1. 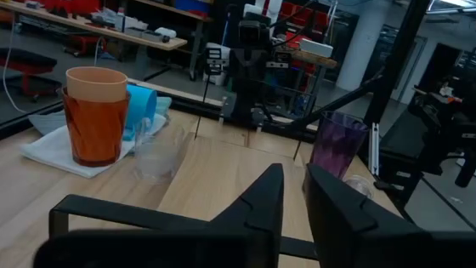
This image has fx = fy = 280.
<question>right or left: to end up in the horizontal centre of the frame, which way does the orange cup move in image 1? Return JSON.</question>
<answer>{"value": "right"}</answer>
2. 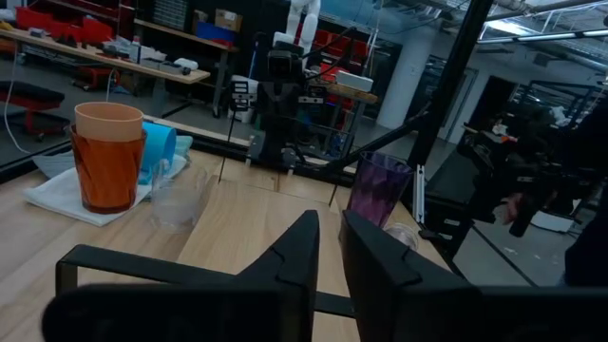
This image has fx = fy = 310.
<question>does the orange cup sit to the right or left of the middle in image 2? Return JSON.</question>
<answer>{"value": "left"}</answer>
